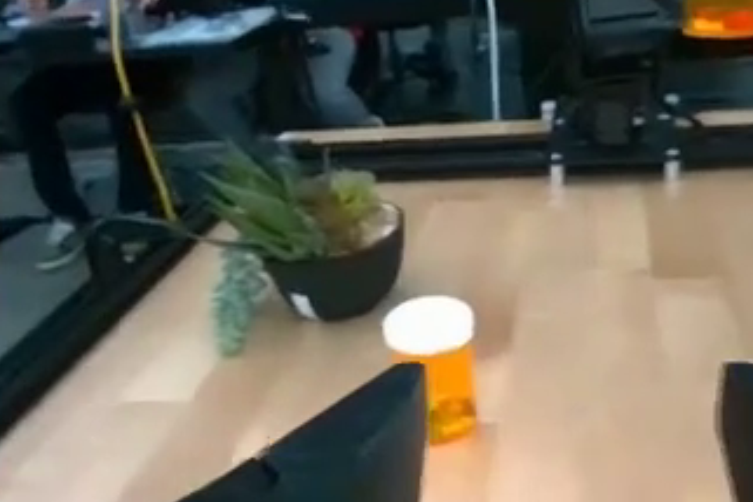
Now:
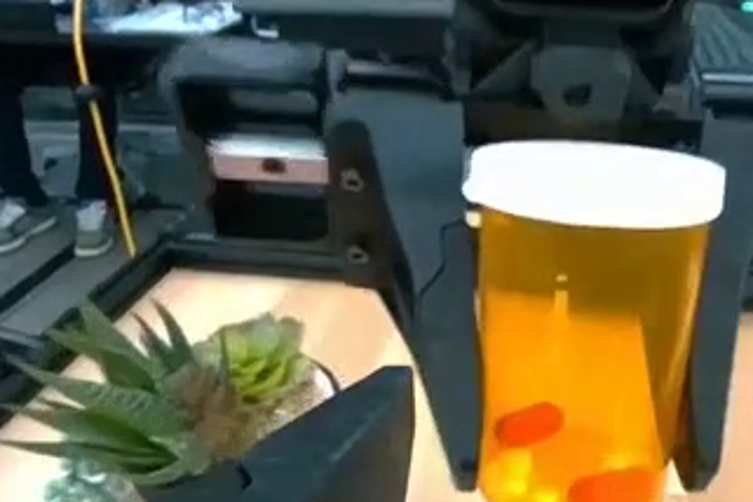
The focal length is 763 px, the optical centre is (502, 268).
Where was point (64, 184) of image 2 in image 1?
[105, 202]
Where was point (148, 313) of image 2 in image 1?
hidden
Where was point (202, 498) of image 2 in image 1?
on the gripper
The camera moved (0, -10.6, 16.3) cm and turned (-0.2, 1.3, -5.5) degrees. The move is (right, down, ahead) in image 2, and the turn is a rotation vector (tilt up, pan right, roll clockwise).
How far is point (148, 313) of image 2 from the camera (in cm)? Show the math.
Match in image 1: hidden, so can't triangulate
Estimated depth ≈ 53.0 cm
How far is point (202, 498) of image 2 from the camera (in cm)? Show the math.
Match in image 1: it moves with the camera, so can't triangulate
Estimated depth ≈ 6.7 cm
